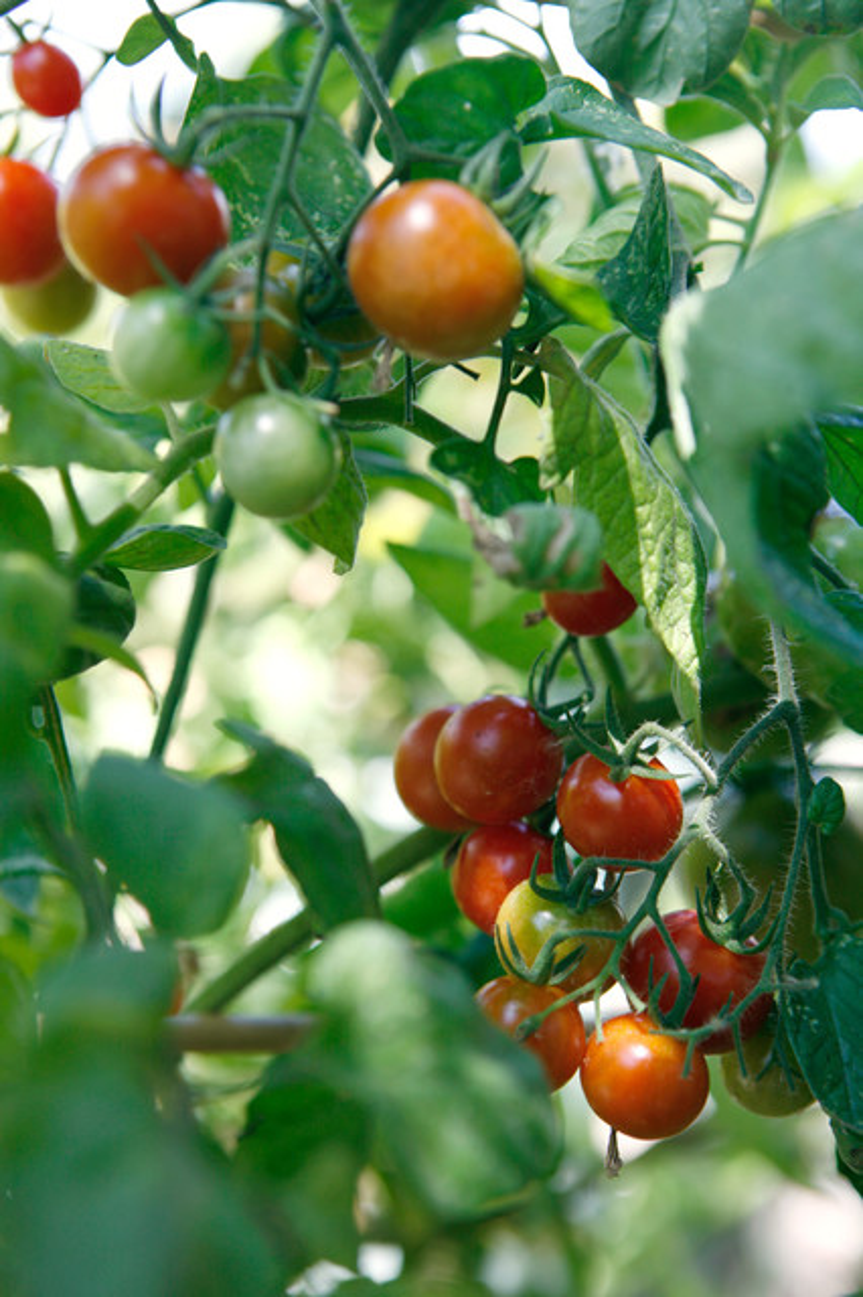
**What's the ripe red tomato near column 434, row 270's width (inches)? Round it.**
1 in

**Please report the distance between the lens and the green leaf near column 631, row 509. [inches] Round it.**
15 in

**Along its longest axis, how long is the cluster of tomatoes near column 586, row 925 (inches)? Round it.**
4 in

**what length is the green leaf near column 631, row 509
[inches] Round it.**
3 in

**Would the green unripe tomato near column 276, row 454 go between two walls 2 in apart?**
Yes

